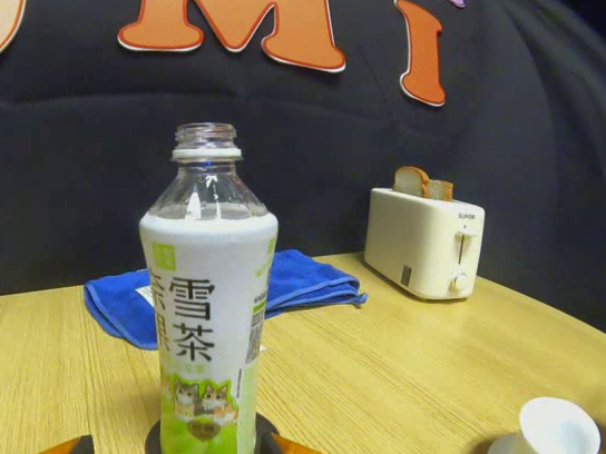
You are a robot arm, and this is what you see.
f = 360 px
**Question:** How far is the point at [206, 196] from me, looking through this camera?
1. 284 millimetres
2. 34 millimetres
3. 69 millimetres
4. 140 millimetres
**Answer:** 4

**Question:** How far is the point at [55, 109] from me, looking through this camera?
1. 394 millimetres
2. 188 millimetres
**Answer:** 1

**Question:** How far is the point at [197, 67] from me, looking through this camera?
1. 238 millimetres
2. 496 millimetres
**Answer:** 2

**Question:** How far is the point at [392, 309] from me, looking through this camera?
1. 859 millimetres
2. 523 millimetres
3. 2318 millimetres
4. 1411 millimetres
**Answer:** 2

